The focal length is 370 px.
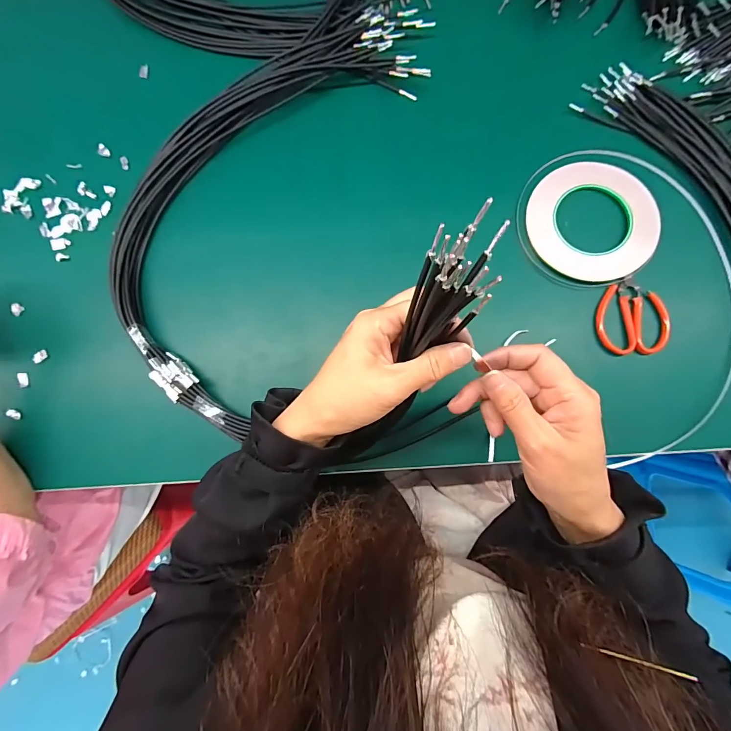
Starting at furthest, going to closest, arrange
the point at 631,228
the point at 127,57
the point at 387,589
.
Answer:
the point at 127,57
the point at 631,228
the point at 387,589

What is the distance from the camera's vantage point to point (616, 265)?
1.276 feet

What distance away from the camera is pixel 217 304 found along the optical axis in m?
0.397

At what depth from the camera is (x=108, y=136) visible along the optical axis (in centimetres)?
43.1

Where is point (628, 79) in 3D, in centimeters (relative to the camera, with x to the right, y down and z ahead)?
(28.9, -31.4, 40.8)

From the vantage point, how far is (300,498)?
0.940ft

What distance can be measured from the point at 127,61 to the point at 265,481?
519mm

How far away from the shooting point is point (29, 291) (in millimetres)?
414

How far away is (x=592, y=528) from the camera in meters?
0.241

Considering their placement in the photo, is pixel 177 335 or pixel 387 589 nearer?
pixel 387 589

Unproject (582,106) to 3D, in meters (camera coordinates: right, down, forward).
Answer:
(0.241, -0.288, 0.413)

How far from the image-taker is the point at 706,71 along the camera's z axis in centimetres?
41.2

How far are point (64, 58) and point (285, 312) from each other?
1.338ft

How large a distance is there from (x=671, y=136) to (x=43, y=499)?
843 millimetres

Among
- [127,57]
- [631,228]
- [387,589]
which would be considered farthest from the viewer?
[127,57]

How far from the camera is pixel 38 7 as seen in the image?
45.1 centimetres

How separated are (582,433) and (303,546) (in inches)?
7.41

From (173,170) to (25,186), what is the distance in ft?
0.602

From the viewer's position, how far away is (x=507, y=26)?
42.9cm

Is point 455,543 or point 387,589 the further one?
point 455,543

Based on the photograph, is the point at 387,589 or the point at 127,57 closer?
the point at 387,589

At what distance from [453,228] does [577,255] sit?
0.447 ft

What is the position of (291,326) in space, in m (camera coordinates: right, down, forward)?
(-0.080, -0.043, 0.406)
